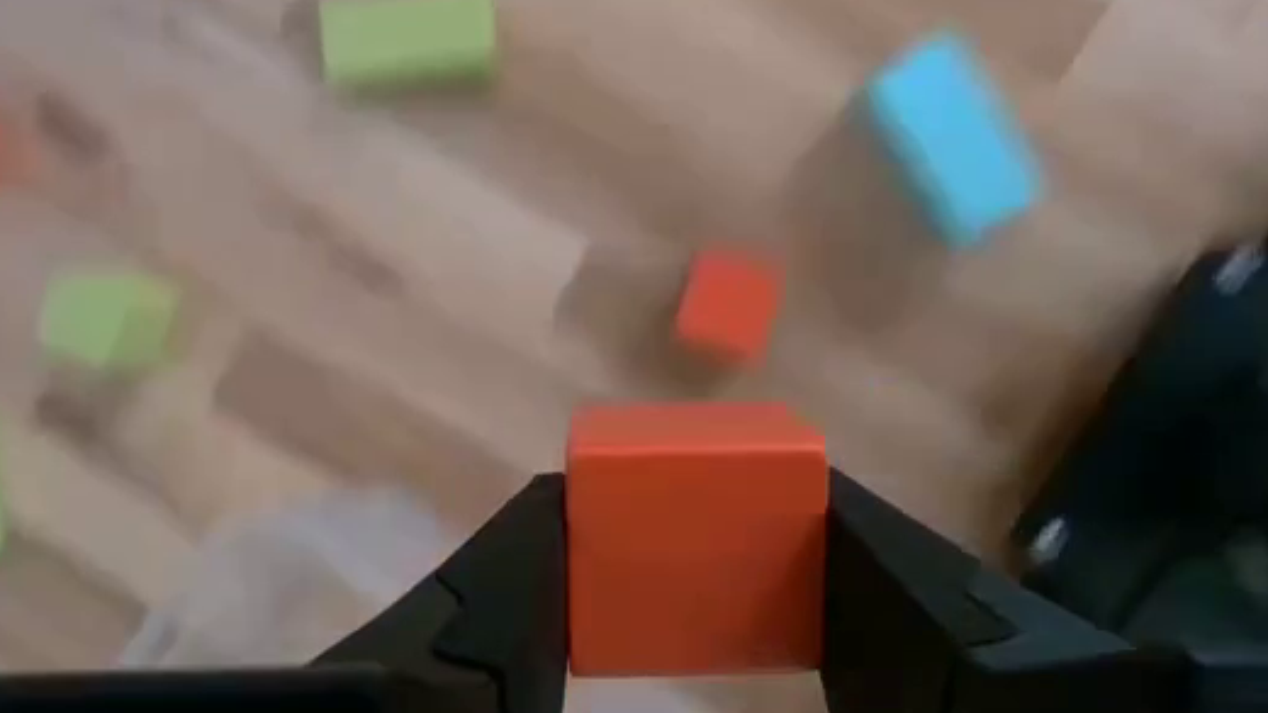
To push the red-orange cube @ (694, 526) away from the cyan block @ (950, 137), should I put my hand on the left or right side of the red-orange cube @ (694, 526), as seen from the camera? right
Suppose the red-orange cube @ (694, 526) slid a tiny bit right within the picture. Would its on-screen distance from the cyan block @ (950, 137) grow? no
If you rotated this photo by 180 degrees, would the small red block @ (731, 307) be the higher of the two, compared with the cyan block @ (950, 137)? yes
